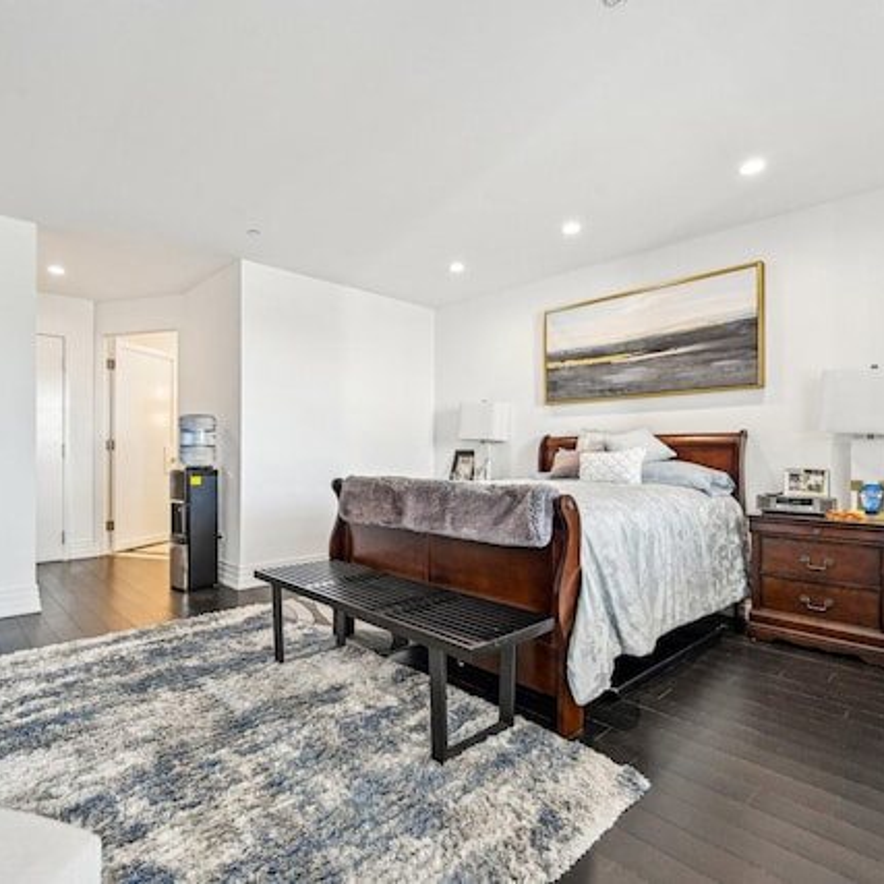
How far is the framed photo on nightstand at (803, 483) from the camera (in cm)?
330.7
